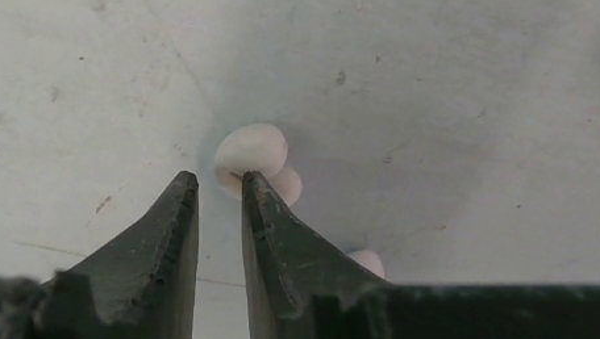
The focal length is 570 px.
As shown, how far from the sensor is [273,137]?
0.525ft

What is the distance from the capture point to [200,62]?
0.475ft

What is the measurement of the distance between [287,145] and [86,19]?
6.7 cm

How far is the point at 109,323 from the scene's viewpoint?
42 mm

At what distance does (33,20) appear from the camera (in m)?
0.126

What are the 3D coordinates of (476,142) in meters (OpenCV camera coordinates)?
(0.054, -0.009, 0.187)

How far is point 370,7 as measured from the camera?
15.2 cm

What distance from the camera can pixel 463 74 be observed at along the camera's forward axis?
0.564 feet

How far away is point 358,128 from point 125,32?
2.88 inches

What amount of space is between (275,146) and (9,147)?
7.2 cm

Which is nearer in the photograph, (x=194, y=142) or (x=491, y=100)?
(x=194, y=142)

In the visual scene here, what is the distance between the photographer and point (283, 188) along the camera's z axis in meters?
0.170

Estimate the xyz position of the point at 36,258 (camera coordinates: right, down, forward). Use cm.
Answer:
(-7.7, 2.6, 15.9)

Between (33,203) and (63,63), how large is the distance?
0.139 feet

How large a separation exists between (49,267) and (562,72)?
0.166 meters

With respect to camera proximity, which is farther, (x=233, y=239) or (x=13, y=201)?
(x=233, y=239)

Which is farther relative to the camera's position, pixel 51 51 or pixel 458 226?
pixel 458 226

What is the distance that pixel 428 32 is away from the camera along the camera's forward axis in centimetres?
16.1

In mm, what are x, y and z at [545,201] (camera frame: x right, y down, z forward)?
(83, 10, 210)

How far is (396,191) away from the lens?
0.187m

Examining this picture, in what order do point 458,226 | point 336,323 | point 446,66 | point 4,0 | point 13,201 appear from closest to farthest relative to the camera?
point 336,323 < point 4,0 < point 13,201 < point 446,66 < point 458,226

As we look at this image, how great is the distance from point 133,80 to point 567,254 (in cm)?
17.3

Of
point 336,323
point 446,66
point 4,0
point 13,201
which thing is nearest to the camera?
point 336,323
